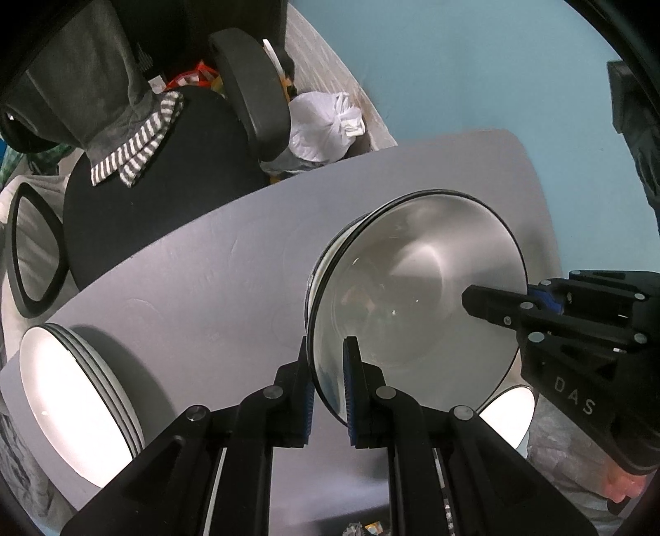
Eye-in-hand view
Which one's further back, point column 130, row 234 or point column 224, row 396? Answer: point column 130, row 234
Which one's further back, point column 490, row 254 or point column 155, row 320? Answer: point column 155, row 320
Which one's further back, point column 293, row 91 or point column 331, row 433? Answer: point column 293, row 91
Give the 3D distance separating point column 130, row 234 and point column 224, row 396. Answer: 37.8 cm
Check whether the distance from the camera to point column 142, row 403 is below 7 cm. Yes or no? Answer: no
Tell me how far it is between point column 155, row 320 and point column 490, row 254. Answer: 23.3 cm
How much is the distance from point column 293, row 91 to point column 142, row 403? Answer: 105.2 cm
